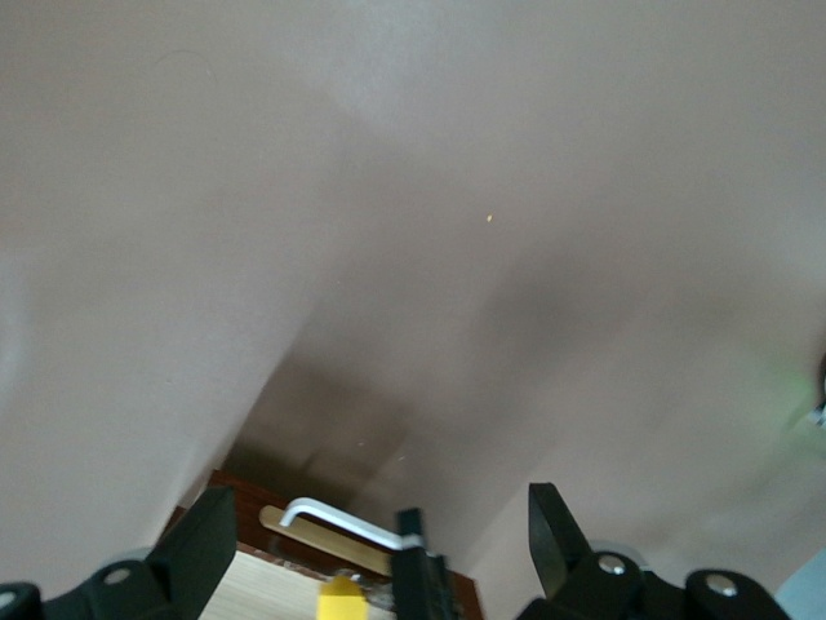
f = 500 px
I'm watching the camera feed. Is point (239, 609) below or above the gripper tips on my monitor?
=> below
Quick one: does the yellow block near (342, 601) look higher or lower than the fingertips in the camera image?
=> lower
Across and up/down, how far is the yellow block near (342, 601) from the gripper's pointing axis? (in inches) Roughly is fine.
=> 2 inches left / 10 inches down
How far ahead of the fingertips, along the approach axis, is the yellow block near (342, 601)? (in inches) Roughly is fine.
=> approx. 12 inches
